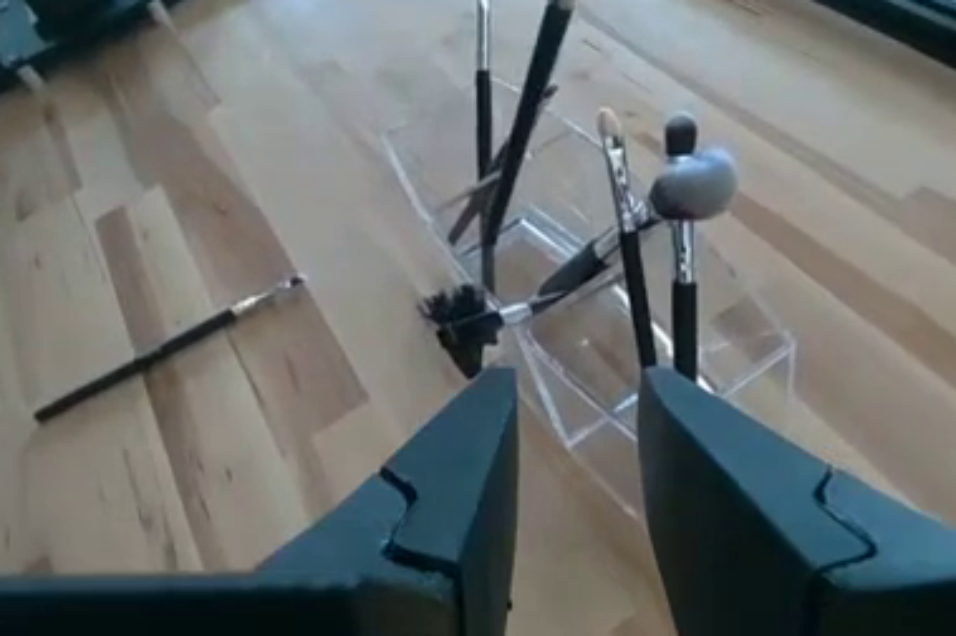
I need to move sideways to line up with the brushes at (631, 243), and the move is 1.0 in right.
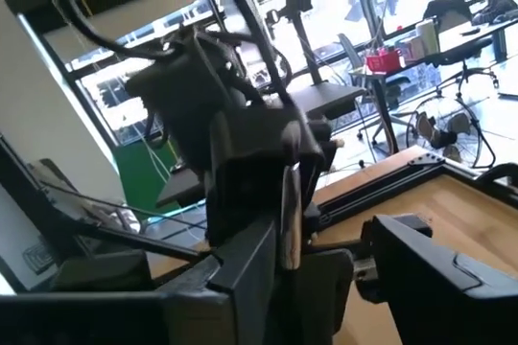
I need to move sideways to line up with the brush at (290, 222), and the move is 0.6 in left.
